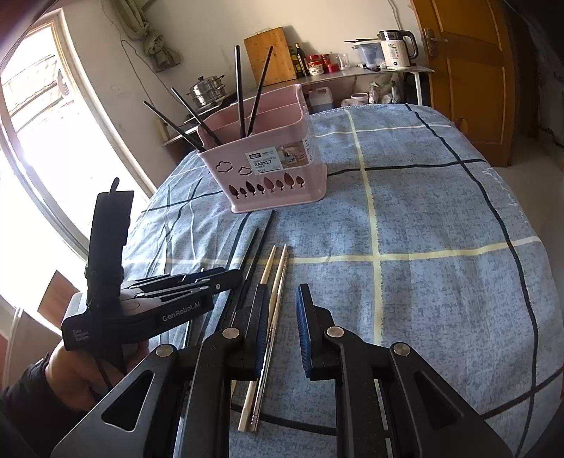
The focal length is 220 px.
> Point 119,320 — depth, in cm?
approximately 9.9 cm
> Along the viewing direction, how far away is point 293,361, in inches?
approximately 6.2 in
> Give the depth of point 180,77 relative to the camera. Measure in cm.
approximately 131.9 cm
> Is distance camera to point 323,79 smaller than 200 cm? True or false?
true
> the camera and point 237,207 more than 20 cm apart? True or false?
true
